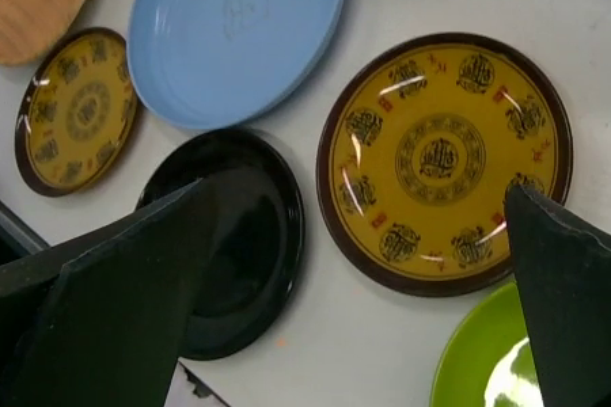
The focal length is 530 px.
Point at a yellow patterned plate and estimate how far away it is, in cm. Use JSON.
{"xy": [451, 118], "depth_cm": 31.4}
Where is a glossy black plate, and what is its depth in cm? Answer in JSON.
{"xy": [249, 284], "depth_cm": 34.3}
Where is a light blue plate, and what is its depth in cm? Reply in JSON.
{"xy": [236, 10], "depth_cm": 41.5}
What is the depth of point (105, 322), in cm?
9.1
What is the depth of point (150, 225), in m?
0.109
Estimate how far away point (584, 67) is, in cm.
29.2
